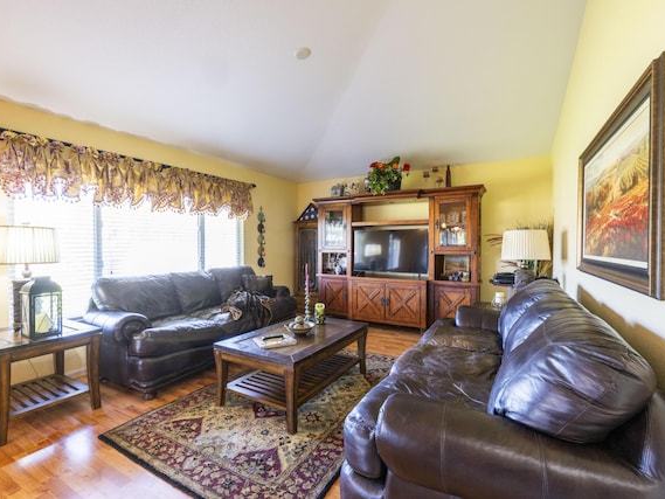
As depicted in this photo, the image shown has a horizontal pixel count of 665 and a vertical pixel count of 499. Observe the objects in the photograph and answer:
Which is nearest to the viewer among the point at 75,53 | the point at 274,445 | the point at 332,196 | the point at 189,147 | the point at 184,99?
the point at 274,445

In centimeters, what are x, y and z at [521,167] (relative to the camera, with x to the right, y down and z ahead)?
(250, -109, 446)

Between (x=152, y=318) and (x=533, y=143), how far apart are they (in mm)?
4858

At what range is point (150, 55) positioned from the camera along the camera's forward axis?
2710 millimetres

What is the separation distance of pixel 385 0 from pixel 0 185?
140 inches

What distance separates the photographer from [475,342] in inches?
96.5

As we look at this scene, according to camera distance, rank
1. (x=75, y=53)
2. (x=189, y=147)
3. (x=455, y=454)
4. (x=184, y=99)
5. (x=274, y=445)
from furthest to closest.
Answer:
(x=189, y=147)
(x=184, y=99)
(x=75, y=53)
(x=274, y=445)
(x=455, y=454)

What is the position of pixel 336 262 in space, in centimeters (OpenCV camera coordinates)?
(5, 20, 534)

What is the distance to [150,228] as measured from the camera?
12.5 feet

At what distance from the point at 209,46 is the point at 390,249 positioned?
3.31 metres

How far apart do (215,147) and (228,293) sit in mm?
1883

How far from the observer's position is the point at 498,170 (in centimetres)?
459

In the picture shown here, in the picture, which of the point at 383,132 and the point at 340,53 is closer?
the point at 340,53

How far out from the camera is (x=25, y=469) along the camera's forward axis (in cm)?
178

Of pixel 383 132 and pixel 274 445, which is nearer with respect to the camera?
pixel 274 445

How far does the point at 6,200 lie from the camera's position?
2630 mm

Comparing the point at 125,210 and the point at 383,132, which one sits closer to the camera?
the point at 125,210

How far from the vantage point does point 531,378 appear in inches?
43.3

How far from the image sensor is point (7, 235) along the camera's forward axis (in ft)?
7.13

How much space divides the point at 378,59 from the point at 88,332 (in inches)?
144

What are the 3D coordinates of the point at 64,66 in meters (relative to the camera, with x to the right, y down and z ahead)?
(-2.09, -1.43, 2.53)

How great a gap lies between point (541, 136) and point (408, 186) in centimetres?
176

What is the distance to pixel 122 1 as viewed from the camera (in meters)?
2.26
